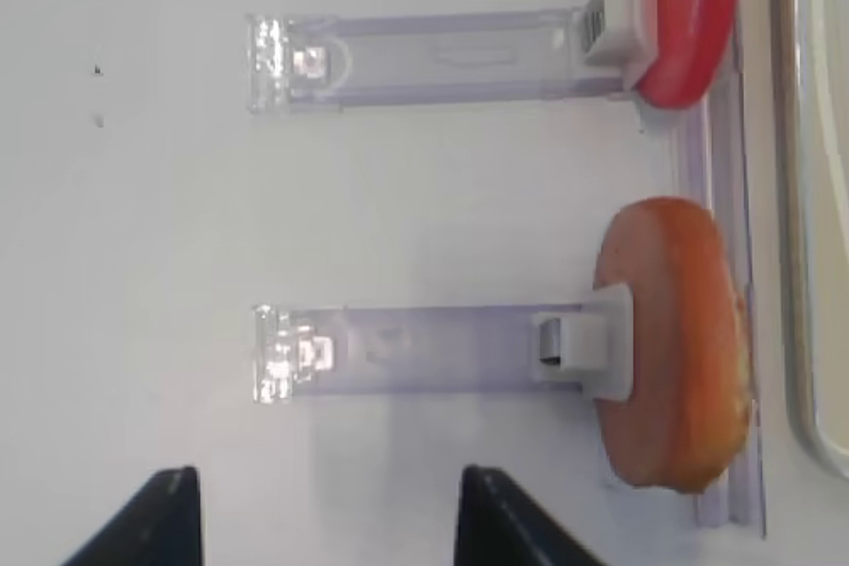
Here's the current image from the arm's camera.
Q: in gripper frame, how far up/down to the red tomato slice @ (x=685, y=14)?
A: 60 mm up.
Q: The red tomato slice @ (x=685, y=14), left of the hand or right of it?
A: Right.
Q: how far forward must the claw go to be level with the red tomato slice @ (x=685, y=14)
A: Approx. 175 mm.
